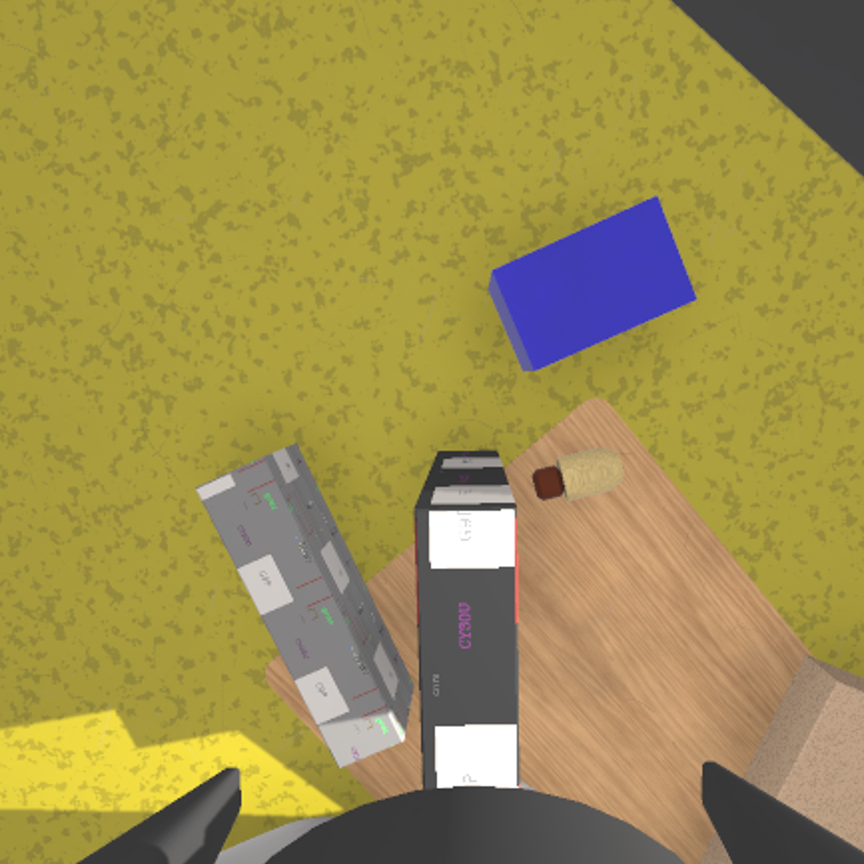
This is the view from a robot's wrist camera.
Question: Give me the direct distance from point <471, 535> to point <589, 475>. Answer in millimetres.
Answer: 150 mm

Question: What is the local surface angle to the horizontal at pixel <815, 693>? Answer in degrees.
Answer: 90 degrees

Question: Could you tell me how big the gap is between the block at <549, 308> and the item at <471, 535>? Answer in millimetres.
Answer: 42 mm

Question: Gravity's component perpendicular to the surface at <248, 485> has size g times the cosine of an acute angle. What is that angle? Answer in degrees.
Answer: 0 degrees

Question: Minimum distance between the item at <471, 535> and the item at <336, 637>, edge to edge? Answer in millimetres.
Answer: 23 mm

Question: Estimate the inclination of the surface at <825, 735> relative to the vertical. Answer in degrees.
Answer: 89 degrees

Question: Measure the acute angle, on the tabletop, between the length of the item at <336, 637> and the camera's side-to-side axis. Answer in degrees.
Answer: 65 degrees

